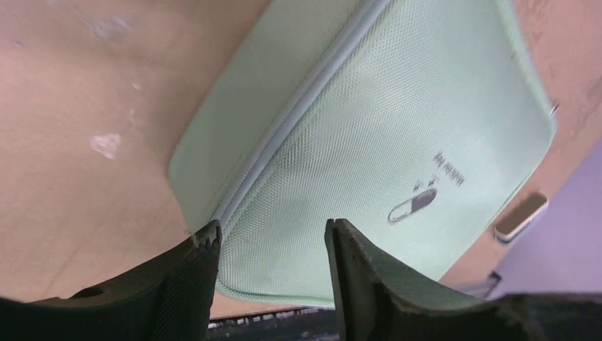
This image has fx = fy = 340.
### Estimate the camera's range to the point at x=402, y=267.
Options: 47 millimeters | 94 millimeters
94 millimeters

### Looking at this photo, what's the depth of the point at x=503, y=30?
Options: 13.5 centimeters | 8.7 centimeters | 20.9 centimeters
20.9 centimeters

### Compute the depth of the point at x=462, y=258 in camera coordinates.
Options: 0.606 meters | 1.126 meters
0.606 meters

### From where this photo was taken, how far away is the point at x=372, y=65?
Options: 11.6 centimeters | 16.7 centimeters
16.7 centimeters

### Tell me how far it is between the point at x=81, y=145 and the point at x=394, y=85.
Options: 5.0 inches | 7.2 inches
7.2 inches

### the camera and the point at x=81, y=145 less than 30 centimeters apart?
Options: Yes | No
Yes

